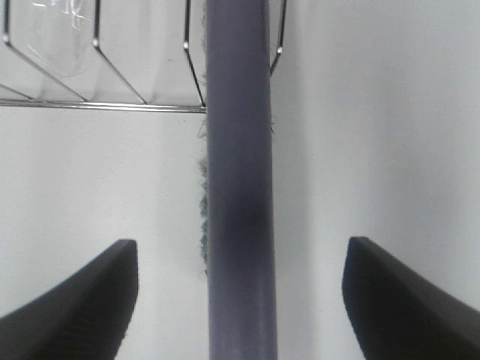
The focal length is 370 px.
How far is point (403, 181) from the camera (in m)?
0.283
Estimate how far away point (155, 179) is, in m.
0.276
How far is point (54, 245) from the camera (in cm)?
27.4
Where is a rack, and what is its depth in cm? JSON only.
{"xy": [28, 101], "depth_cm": 27.2}
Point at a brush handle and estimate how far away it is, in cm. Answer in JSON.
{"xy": [242, 311], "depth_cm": 16.1}
